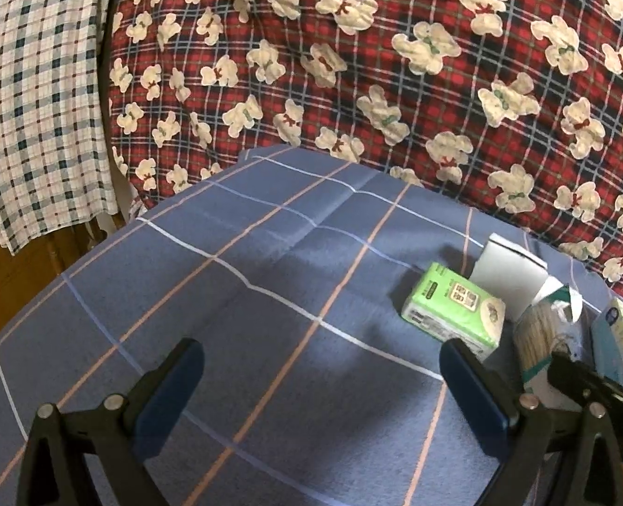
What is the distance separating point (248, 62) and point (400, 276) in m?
0.40

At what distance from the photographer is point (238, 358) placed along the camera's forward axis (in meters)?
0.15

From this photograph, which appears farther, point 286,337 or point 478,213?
point 478,213

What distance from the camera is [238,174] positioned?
0.32 metres

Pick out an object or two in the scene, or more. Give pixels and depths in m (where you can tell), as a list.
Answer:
- green pack [452,309]: 0.162 m
- blue-white checked cloth [36,91]
- swab bag [539,347]: 0.133 m

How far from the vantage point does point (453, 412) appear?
0.13m

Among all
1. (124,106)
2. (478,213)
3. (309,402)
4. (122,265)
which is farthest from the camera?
(124,106)

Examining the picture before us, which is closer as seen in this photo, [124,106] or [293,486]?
[293,486]

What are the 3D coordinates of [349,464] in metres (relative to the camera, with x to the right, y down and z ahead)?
(0.018, 0.103, 0.110)

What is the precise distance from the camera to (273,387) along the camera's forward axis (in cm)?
13.8

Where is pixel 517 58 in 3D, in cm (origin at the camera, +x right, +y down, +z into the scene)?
(21.8, -21.3, 19.0)

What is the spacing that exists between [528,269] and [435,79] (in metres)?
0.23

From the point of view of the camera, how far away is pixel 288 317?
175 mm

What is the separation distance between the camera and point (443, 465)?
0.11m

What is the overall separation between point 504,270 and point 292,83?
366 mm

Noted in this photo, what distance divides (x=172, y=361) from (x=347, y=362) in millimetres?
103

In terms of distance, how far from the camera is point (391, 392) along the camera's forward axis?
0.468 feet

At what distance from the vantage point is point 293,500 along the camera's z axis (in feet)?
0.30
